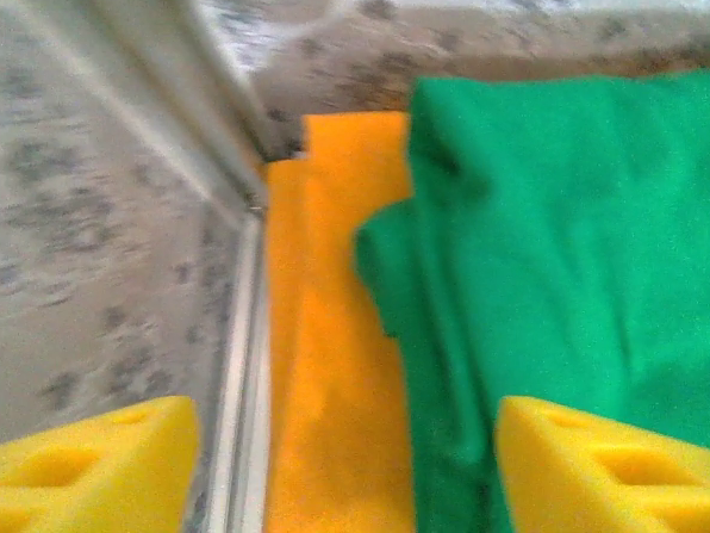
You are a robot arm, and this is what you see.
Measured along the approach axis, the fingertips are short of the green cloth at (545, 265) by 4.5 centimeters.
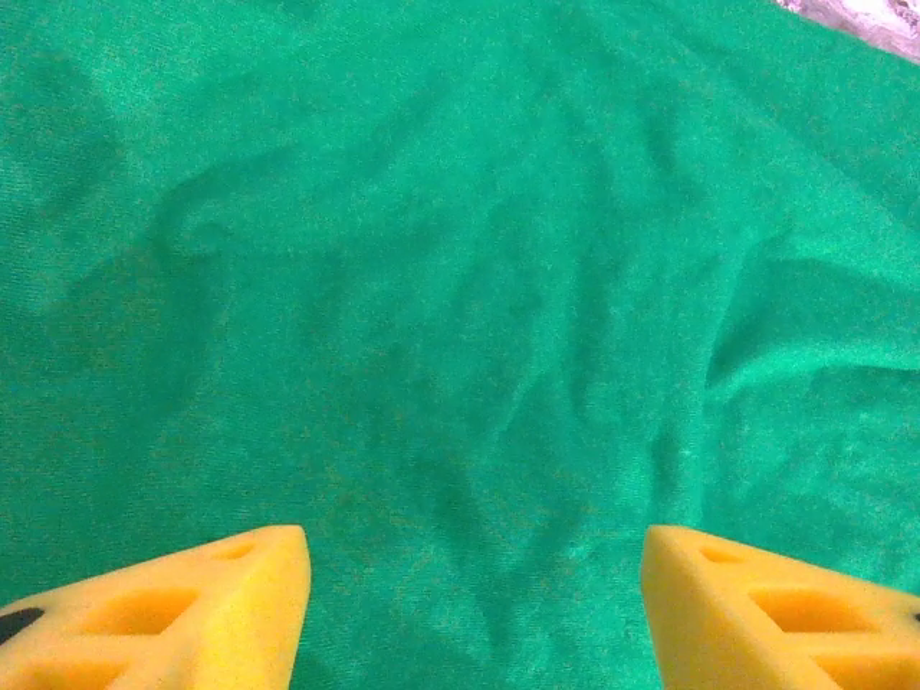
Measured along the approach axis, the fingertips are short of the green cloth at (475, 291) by 7.2 centimeters.
